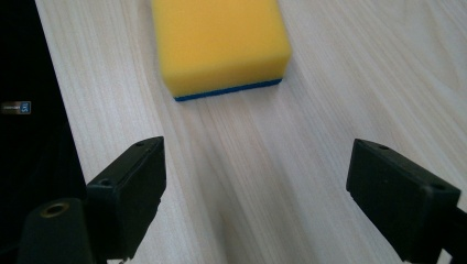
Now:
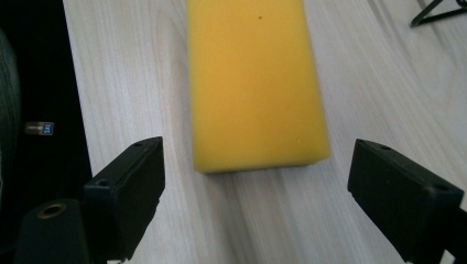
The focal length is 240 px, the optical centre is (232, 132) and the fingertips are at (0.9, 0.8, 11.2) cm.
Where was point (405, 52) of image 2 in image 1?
out of view
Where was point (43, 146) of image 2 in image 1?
[23, 124]
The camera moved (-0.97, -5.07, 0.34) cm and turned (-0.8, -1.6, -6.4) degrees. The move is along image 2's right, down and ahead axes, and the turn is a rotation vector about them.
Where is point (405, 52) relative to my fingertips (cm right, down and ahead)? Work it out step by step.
Same point in image 1: out of view, so can't triangulate
Depth ≈ 16.8 cm
Right of the camera ≈ 12.3 cm
Down from the camera ≈ -5.7 cm
From the fingertips = (right, down, depth) - fingertips = (12.3, -5.7, 16.8) - (0.9, 0.8, 11.2) = (11.4, -6.5, 5.6) cm
Between the fingers? no
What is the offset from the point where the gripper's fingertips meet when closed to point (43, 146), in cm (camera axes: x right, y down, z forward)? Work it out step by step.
Same point in image 1: (23, 124)
Lens distortion: small
Corrected for the turn = (23, 124) rotated by (0.8, 1.6, 6.4) degrees = (37, 99)
Shift in y = 99 - 146 = -47 px
Pixels from centre = 99 - 132 = -33 px
Depth = (focal length × move down - pixels from centre × move ahead) / shift = (240 × (-5.07) - (-33) × 0.34) / (-47) = (-1216.8 - (-11.22)) / (-47) = -1205.58 / (-47) = 25.7 cm
Right of the camera ≈ -20.5 cm
Down from the camera ≈ 1.5 cm
From the fingertips = (right, down, depth) - fingertips = (-20.5, 1.5, 25.7) - (0.9, 0.8, 11.2) = (-21.4, 0.7, 14.5) cm
Between the fingers? no
